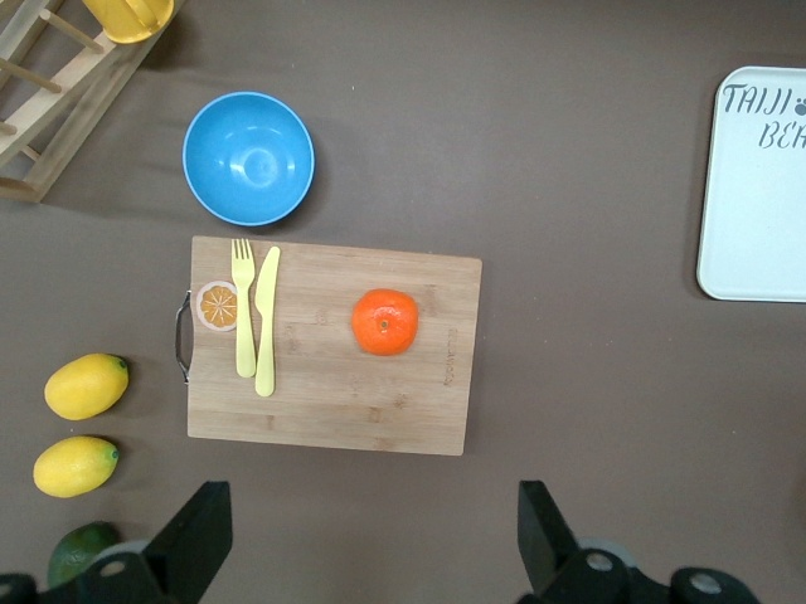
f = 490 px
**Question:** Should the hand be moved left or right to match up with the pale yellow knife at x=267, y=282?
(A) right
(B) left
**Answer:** (B)

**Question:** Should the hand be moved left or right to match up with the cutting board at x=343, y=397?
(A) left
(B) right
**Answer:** (A)

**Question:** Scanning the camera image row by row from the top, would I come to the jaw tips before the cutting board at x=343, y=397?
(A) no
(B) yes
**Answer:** (A)

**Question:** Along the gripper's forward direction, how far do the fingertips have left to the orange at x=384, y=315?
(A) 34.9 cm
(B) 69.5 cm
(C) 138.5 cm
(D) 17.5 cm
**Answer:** (A)

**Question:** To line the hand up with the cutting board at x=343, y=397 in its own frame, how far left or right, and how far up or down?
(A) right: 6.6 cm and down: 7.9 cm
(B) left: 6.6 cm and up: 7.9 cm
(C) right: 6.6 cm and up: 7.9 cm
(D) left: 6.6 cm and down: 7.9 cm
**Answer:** (D)

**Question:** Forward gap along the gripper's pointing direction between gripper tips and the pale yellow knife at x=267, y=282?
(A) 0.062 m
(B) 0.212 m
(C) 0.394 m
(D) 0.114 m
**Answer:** (C)

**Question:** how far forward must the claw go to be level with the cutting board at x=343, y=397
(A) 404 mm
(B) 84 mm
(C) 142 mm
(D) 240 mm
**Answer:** (A)

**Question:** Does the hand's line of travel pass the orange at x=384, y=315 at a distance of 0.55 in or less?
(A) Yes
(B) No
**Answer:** (B)

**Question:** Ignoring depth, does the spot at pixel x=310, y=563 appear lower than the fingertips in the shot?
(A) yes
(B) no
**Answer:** (A)

